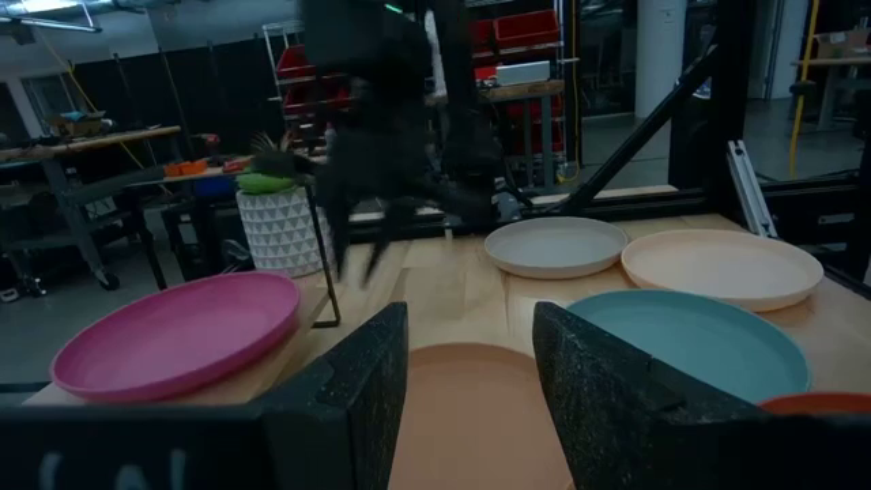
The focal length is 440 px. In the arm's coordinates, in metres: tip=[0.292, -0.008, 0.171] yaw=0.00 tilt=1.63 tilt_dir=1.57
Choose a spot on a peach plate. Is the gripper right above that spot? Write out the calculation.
Peach plate: at (468, 407)
Going straight down, the gripper lands: below the image
Offset right in the image ~ -0.004 m
Offset up in the image ~ 0.187 m
Image right, in the arm's axes = (cos(yaw), sin(yaw)) = (cos(0.00), sin(0.00)) = (1.000, 0.000)
Image up, in the arm's axes = (-sin(yaw), cos(yaw)) = (0.000, 1.000)
Move = offset right * image right + offset up * image up = -0.004 * (1.000, 0.000) + 0.187 * (0.000, 1.000) = (-0.004, 0.187) m
Goal = tip + move = (0.292, -0.008) + (-0.004, 0.187) = (0.288, 0.179) m
Length of the move = sqrt((-0.004)**2 + 0.187**2) = 0.187 m
Lined up (within 0.02 m)? 0.187 >= 0.02, so no
